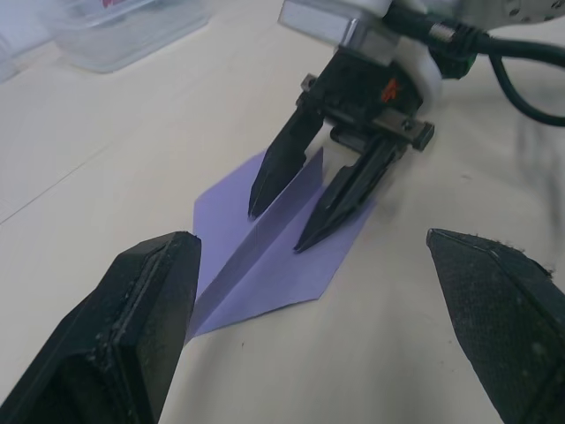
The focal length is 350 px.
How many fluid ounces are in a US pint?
There are 16 US fluid ounces in a US pint.
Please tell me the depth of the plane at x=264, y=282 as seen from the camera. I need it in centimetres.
The plane at x=264, y=282 sits about 17.9cm away.
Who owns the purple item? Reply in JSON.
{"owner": null, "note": "can't tell from the photo"}
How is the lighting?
The lighting is rather dim and soft, but the main objects are still easy to see.
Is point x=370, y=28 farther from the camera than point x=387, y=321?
No.
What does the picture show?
A black robot gripper is at a folded purple sheet on a pale tabletop, seen between the dark fingers of another gripper.
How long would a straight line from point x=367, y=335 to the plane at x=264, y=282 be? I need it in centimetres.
5.7cm
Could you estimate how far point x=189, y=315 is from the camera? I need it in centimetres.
It's 9.0cm away.
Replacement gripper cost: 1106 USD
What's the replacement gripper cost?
1106 USD
